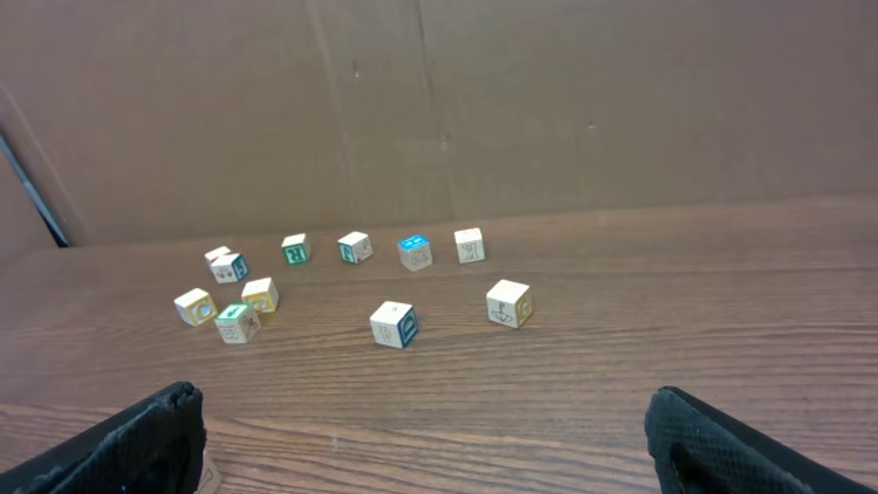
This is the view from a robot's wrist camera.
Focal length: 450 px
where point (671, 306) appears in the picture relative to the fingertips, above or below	Above
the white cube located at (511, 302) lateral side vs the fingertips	Right
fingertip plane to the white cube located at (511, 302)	0.267m
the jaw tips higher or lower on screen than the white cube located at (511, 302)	Lower
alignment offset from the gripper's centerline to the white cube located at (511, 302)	0.066m to the right, then 0.139m down
